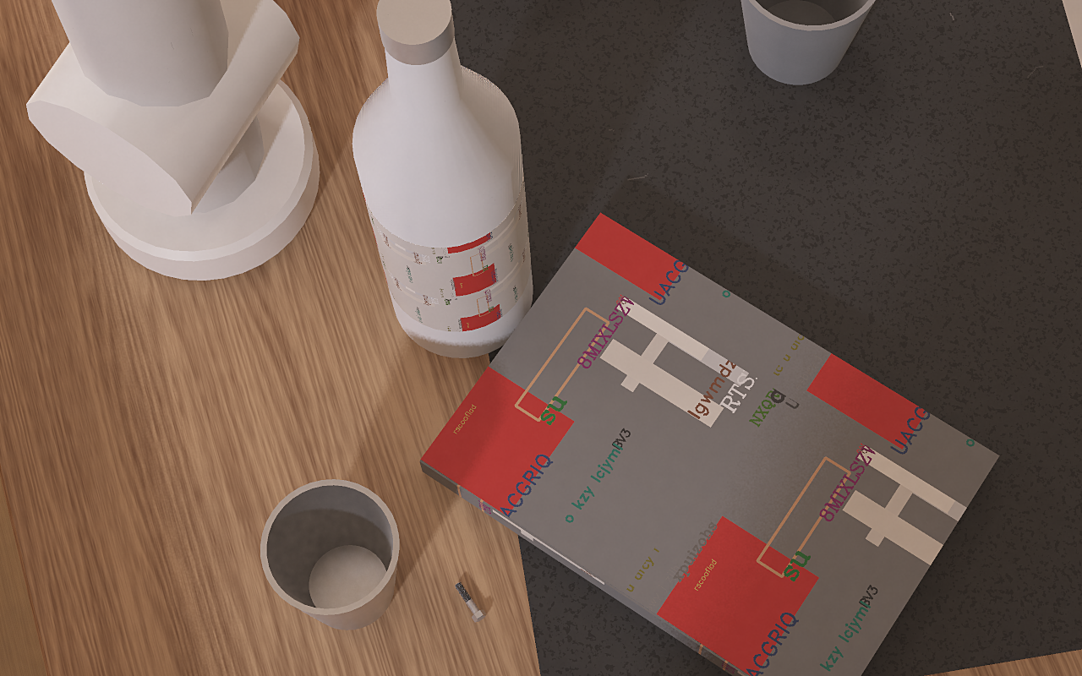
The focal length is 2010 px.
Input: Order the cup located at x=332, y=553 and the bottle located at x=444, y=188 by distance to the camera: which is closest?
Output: The bottle
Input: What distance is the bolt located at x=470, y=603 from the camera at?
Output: About 40.0 inches
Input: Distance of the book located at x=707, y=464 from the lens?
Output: About 40.3 inches
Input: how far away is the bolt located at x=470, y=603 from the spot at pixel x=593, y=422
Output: About 4.4 inches
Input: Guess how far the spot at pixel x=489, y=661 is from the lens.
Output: About 39.8 inches
